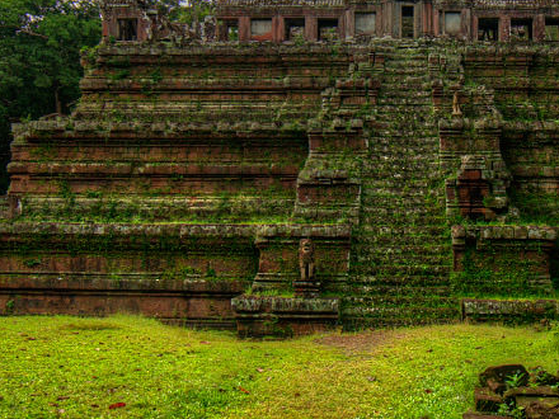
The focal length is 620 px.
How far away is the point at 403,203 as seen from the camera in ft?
38.0

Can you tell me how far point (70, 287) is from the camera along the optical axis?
1232 cm

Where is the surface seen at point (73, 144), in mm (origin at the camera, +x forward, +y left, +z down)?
(15153, 4435, -1555)

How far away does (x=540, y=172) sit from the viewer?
472 inches

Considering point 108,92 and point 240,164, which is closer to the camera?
point 240,164

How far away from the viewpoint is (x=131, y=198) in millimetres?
14254

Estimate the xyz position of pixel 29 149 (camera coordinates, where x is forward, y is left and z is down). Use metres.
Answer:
(15.38, 5.39, -1.45)

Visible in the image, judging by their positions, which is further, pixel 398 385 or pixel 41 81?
pixel 41 81

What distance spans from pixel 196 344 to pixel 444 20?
1973 cm

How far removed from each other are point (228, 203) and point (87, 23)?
25.4m

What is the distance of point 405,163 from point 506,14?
551 inches

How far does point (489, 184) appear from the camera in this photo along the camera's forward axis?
416 inches

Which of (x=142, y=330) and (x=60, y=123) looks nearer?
(x=142, y=330)

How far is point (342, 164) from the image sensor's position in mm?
12432

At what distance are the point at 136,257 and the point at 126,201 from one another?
247 cm

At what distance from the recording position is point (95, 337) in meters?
9.09

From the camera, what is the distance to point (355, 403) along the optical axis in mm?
5693

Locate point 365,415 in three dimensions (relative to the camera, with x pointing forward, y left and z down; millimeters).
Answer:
(5336, -764, 1711)

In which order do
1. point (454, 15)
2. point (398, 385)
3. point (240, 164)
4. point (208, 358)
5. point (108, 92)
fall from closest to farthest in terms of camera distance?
point (398, 385) < point (208, 358) < point (240, 164) < point (108, 92) < point (454, 15)

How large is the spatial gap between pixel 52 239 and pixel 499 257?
8.04 meters

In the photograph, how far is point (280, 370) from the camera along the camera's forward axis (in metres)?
7.17

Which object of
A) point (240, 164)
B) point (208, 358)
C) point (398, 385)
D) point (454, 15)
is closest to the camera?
point (398, 385)

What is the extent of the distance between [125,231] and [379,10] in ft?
54.5
